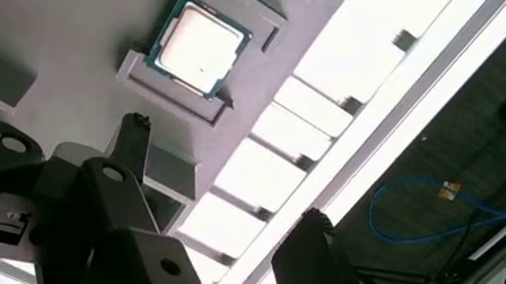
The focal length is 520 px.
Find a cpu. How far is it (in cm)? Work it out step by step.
Location: (193, 47)
Edge pixels: (163, 26), (231, 65)
Span in pixels = √((231 − 163)² + (65 − 26)²) = 78 px
Actual span ≈ 3.6 cm
Depth = focal length × actual span ÷ span in pixels = 520 × 3.6 ÷ 78 = 24.0 cm
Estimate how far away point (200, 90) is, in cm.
25.0
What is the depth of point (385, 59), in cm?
26.1
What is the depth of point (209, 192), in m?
0.305
